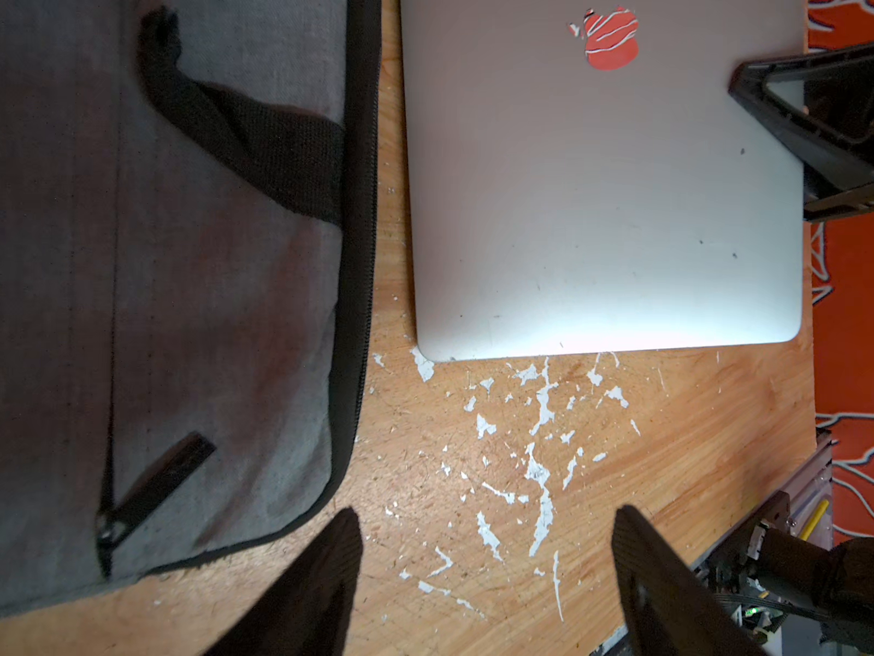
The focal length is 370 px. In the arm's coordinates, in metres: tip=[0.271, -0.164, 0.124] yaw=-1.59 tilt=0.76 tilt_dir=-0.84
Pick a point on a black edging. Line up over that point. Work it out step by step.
Black edging: at (359, 74)
Spot straight below the gripper: (359, 431)
Gap right in the picture ≈ -0.012 m
Gap up in the picture ≈ 0.143 m
Picture right, in the arm's axes = (cos(yaw), sin(yaw)) = (cos(-1.59), sin(-1.59)) = (-0.019, -1.000)
Picture up, in the arm's axes = (-sin(yaw), cos(yaw)) = (1.000, -0.019)
Move = gap right × picture right + gap up × picture up = -0.012 × (-0.019, -1.000) + 0.143 × (1.000, -0.019) = (0.143, 0.009) m
Goal = tip + move = (0.271, -0.164) + (0.143, 0.009) = (0.414, -0.155) m
Distance to move = √(0.143² + 0.009²) = 0.143 m
Lined up to begin with (within 0.02 m)? 0.143 ≥ 0.02, so no
